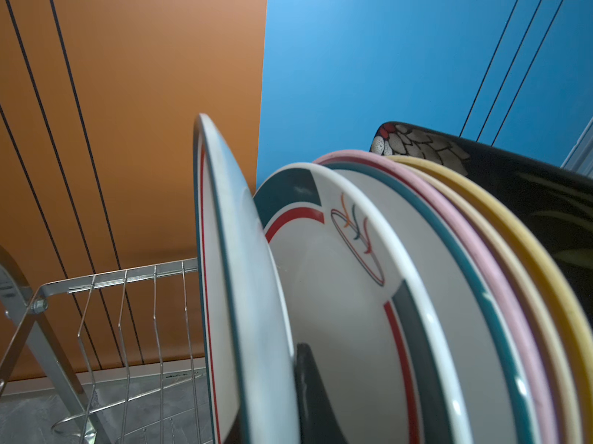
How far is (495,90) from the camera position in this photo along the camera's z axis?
1.262 feet

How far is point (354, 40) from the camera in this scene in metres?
0.30

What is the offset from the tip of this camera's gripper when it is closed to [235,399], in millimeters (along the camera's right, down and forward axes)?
(-8, -9, -37)

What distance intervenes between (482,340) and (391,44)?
34.5 centimetres

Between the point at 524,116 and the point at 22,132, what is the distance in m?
0.70

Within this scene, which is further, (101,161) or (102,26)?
(101,161)

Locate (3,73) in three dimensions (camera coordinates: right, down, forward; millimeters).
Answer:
(-295, -141, 233)

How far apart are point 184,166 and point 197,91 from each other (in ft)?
0.30

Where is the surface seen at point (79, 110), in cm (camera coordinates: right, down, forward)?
(-24.4, -11.7, 26.5)

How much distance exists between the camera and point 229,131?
1.036ft

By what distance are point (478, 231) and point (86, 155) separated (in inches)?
15.05

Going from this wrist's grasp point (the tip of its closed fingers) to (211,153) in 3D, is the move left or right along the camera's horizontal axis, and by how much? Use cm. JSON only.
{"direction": "left", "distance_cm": 2.1}

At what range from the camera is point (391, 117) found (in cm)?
36.3

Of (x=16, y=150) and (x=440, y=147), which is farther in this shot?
(x=16, y=150)

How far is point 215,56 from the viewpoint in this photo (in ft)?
0.89

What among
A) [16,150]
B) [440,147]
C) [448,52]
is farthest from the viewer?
[448,52]

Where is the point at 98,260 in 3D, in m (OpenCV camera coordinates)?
(-0.295, 0.053, 0.359)

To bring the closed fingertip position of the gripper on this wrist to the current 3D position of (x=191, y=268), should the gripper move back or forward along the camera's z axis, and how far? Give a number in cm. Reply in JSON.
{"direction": "forward", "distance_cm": 14.2}

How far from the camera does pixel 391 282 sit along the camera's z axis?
0.08m

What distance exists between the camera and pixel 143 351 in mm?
472

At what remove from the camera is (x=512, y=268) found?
0.09m

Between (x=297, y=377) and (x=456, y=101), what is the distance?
437 mm

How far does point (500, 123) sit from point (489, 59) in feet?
0.34

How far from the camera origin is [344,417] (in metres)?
0.12

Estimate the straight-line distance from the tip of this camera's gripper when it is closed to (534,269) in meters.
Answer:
0.10

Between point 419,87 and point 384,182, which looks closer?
point 384,182

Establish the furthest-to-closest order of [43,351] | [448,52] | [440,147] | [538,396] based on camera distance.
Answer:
1. [448,52]
2. [43,351]
3. [440,147]
4. [538,396]
